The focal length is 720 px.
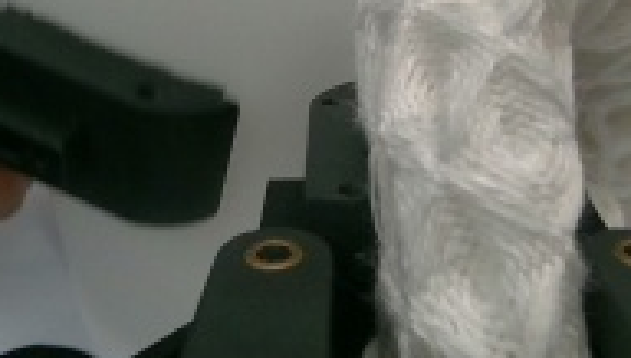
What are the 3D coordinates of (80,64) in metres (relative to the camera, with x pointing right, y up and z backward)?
(-0.035, 0.017, -0.107)

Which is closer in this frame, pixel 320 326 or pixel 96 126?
pixel 320 326

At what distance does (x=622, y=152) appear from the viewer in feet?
0.40

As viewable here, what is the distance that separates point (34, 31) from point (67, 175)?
0.074 feet

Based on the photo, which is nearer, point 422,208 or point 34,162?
point 422,208

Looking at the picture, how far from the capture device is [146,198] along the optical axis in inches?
4.42

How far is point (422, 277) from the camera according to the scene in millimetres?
70

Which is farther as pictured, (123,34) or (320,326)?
(123,34)

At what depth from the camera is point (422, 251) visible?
7.0cm

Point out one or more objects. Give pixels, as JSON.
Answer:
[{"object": "white mesh cloth", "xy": [566, 41]}]

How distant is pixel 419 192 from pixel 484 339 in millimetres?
15

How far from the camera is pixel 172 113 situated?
0.10m

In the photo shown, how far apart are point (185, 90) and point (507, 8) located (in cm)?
5.6

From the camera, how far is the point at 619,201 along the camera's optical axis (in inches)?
5.32

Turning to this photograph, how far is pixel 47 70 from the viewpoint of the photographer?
10.5cm

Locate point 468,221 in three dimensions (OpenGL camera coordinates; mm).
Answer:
(15, -4, -68)

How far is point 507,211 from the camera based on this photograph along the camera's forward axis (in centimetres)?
6.7

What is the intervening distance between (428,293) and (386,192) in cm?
1.1
